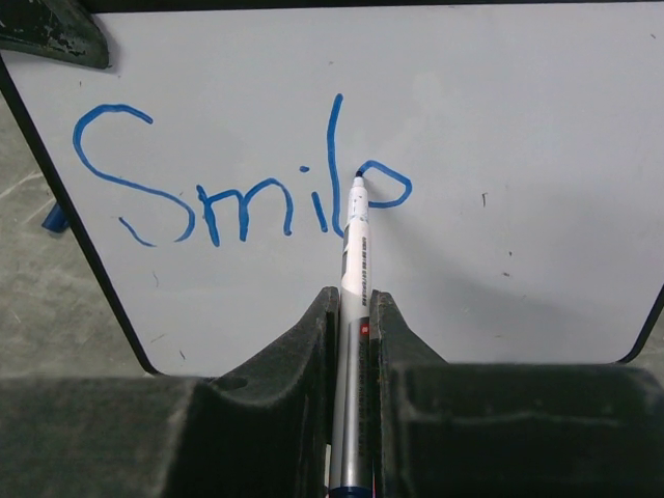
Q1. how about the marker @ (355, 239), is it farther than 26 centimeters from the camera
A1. nope

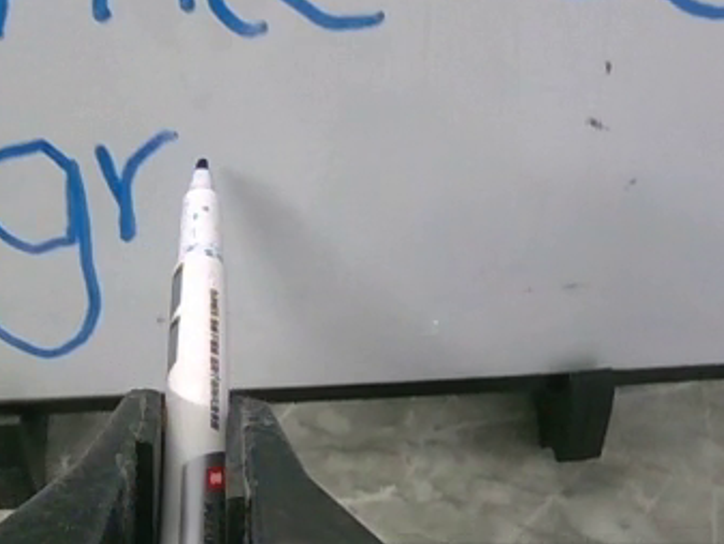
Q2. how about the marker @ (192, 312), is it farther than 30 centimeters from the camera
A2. nope

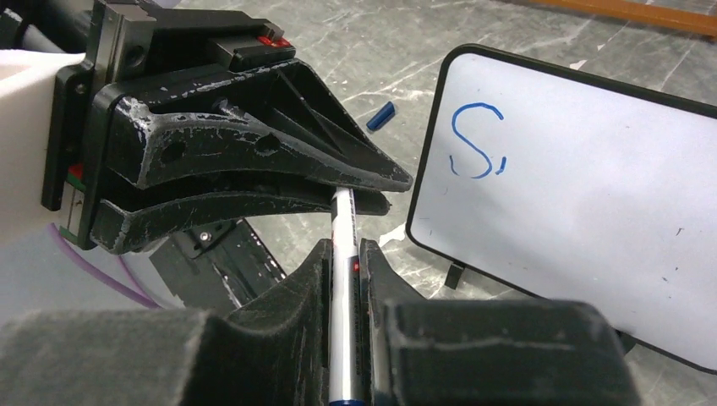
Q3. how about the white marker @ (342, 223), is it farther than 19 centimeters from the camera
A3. nope

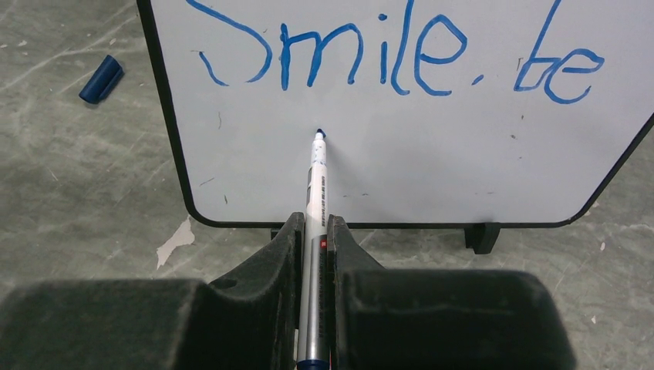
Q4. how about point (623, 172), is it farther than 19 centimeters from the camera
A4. yep

